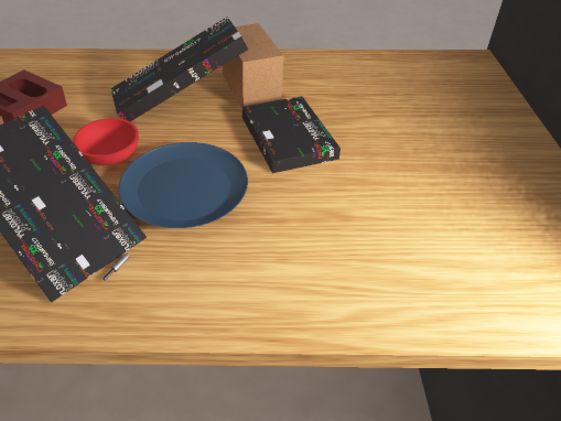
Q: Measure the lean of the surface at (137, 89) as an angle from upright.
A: 64 deg
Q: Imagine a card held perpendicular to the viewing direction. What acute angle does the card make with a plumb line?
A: 45 deg
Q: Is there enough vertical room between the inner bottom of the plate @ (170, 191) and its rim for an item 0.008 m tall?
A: yep
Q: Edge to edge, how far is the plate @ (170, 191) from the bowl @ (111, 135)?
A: 0.011 m
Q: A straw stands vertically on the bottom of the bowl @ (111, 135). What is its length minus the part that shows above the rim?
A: 0.032 m
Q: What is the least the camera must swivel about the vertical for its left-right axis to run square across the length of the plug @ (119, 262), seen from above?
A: 25 deg
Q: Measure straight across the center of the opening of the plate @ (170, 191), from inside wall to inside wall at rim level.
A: 0.182 m
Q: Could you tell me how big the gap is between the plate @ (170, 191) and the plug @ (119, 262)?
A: 0.049 m
